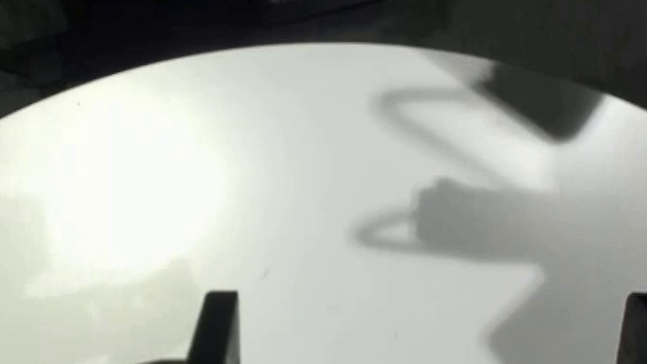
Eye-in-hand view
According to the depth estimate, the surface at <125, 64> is 124.1 centimetres from the camera.
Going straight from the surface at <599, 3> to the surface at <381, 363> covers 99.6 centimetres.
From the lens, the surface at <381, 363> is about 47.8 centimetres away.
